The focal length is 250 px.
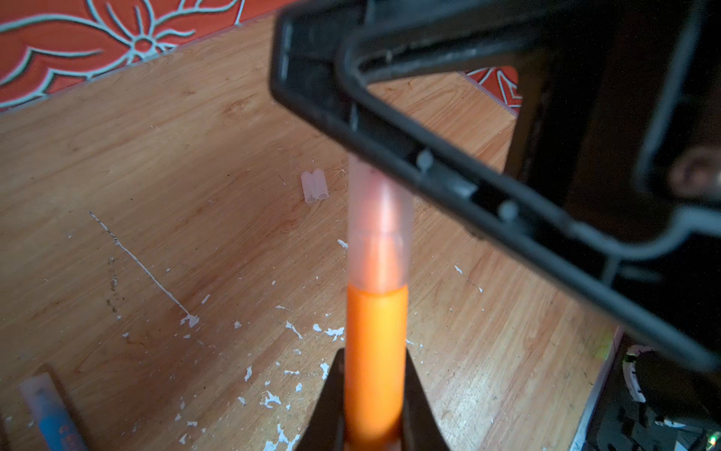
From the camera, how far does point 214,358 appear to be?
0.24 m

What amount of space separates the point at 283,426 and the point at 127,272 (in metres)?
0.22

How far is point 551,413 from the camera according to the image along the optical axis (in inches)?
10.37

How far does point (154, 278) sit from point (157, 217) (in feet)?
0.23

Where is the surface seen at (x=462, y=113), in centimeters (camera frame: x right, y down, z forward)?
(16.5, -16.5, 43.5)

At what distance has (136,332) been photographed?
0.807 ft

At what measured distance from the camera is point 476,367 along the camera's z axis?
0.27m

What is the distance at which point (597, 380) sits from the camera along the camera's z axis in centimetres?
28.3

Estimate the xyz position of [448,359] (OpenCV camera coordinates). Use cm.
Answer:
(8.7, 14.3, 27.2)

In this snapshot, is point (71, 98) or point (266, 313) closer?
point (266, 313)

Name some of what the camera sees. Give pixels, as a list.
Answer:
- translucent cap [380, 234]
- orange pen [376, 351]

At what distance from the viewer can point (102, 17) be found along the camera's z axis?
355 millimetres

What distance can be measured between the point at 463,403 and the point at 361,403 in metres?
0.26

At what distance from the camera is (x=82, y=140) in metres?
0.32

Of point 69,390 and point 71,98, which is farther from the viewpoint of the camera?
point 71,98

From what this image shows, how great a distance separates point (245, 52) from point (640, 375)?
667 millimetres

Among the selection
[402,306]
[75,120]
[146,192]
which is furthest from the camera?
[75,120]

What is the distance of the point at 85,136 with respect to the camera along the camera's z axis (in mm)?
324
